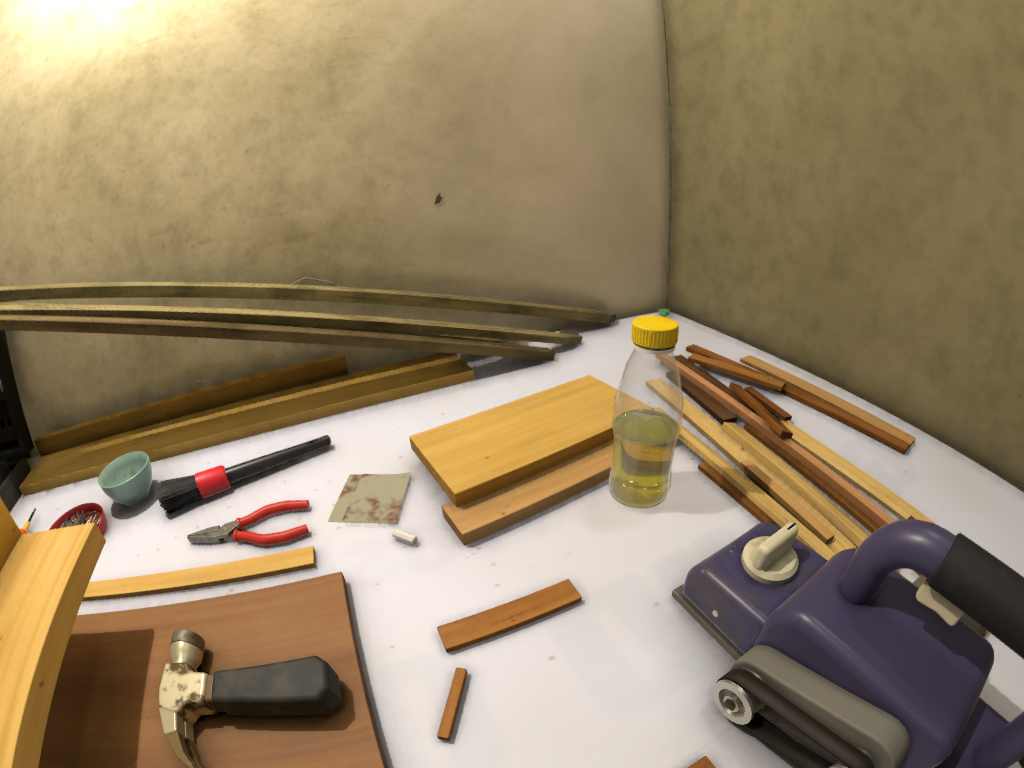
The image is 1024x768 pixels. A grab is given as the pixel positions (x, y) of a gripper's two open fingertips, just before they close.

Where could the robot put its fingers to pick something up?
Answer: [[225, 557], [273, 497]]

